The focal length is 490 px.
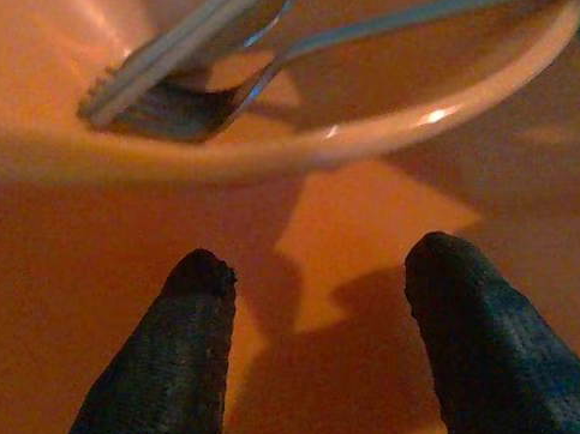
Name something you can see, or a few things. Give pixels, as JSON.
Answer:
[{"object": "fork", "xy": [169, 112]}, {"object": "orange bowl", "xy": [259, 149]}]

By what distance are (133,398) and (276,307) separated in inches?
2.21

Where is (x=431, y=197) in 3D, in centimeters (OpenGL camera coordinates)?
(3.9, 0.5, -13.5)

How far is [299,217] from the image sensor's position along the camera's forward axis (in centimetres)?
13.0

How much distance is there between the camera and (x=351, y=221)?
13.0 centimetres

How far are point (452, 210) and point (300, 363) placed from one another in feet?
0.201

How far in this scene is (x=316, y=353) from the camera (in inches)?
4.15

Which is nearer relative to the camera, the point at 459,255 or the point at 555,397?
the point at 555,397

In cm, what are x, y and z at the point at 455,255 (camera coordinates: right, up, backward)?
(2.9, -0.7, -8.4)

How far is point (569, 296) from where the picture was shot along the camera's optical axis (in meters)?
0.113

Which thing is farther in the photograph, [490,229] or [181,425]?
[490,229]

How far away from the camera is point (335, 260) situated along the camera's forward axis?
12.3 cm

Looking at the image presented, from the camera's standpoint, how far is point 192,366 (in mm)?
68

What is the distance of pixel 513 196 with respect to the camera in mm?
134

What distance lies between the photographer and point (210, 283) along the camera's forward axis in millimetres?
85

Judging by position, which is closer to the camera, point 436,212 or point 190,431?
point 190,431

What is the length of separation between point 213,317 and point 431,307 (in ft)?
0.129

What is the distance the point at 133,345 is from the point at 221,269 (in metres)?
0.025
